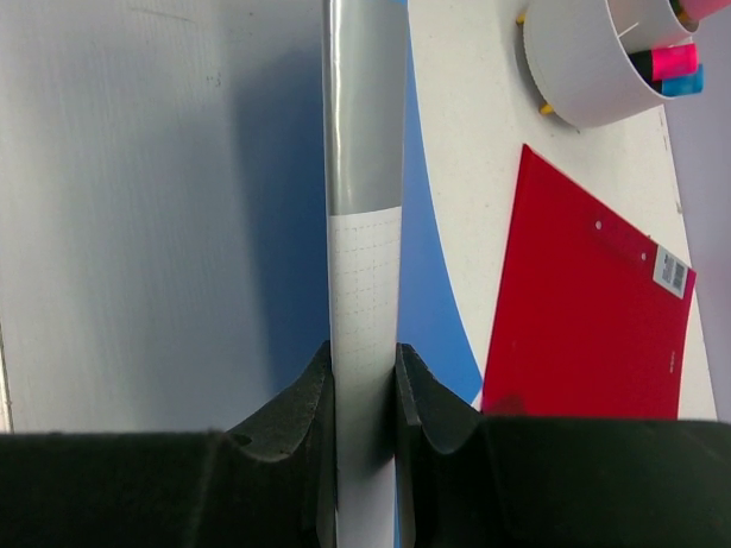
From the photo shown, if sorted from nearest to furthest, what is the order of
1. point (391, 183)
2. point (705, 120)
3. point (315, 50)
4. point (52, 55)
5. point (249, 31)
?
point (391, 183), point (52, 55), point (249, 31), point (315, 50), point (705, 120)

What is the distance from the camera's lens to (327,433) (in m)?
0.079

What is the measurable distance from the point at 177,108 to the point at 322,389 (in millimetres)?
223

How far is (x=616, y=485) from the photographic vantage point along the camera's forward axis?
0.031 meters

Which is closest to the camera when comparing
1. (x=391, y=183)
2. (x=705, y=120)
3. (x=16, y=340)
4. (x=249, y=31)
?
(x=391, y=183)

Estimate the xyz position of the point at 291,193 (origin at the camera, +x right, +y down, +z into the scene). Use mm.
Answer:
(-46, -51, 296)

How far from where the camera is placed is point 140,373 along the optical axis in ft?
0.778

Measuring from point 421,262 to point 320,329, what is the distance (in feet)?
0.307

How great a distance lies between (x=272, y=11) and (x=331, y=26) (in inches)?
10.00

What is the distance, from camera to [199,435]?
3.4 centimetres

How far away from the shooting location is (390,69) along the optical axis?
0.097 m

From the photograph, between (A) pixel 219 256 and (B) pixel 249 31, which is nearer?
(A) pixel 219 256

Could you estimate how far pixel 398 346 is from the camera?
13.7 centimetres

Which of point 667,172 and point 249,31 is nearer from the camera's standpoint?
point 249,31

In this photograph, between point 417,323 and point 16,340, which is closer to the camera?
point 16,340

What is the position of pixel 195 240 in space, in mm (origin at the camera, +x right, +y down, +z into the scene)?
(-94, -18, 260)

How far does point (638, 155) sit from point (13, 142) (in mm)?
592

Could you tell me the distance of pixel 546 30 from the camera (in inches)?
15.75

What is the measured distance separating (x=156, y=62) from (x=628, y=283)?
472 millimetres

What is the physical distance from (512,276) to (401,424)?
33.6 cm

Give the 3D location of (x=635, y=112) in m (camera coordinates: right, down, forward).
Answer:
(0.243, -0.145, 0.416)

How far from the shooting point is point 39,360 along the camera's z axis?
0.216 meters

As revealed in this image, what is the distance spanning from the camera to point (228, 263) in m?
0.269
